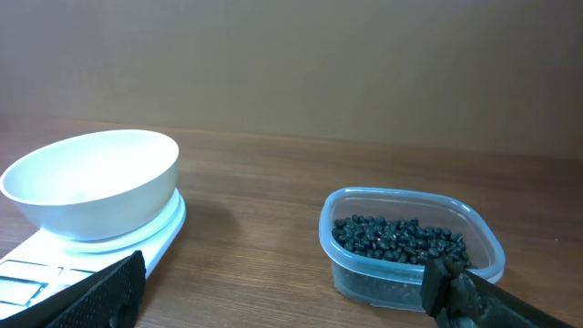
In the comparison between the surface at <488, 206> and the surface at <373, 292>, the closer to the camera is the surface at <373, 292>.
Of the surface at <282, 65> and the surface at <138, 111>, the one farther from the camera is the surface at <138, 111>.
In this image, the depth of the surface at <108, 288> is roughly 3 inches.
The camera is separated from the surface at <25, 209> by 10 inches.
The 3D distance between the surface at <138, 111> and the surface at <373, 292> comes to 24 inches.
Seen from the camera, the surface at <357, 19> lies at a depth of 20 inches.
